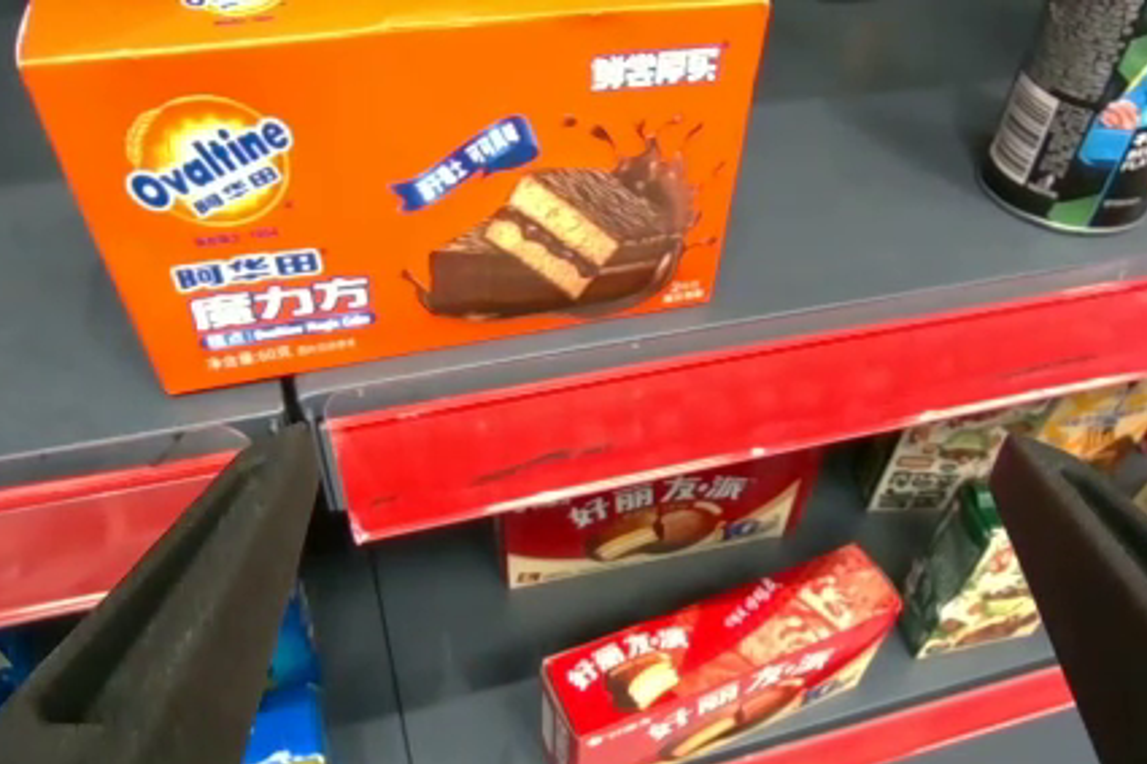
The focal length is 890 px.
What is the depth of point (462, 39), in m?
0.217
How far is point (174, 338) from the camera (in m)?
0.254
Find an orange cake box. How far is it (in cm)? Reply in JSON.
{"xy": [389, 176], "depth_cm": 23.8}
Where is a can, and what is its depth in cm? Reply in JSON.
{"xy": [1132, 63], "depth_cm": 29.7}
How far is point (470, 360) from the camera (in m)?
0.282
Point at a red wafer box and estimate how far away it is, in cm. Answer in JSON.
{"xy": [689, 678], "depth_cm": 56.1}
